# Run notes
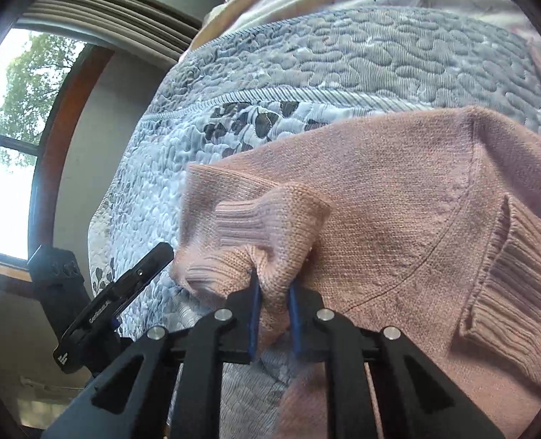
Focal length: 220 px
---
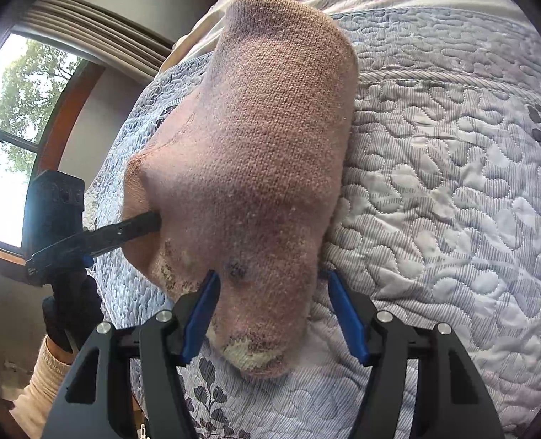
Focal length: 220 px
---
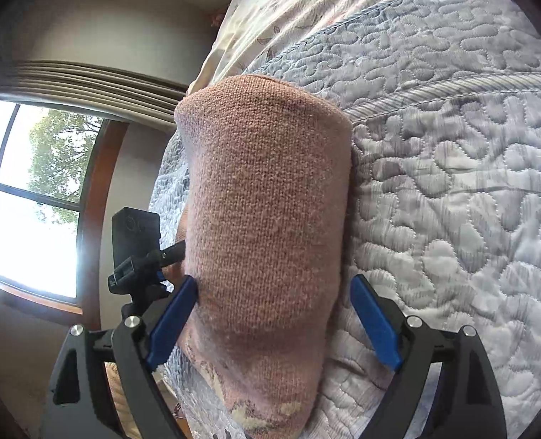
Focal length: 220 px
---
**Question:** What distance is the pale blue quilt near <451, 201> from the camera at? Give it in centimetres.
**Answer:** about 10.0 centimeters

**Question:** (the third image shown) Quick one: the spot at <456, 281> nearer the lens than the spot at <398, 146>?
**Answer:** yes

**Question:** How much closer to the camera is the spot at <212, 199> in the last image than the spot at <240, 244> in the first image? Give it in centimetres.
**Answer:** 2.0 centimeters

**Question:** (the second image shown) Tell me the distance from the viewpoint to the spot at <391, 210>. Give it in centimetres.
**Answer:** about 13.6 centimeters

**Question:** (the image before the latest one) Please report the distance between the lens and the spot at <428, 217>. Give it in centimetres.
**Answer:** about 12.1 centimeters

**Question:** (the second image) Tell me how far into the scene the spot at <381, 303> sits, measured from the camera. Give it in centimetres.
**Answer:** about 12.5 centimeters

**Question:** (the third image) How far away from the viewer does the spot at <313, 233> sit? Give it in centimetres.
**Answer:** about 12.5 centimeters

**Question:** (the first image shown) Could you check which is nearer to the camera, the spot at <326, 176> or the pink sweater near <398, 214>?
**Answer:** the pink sweater near <398, 214>

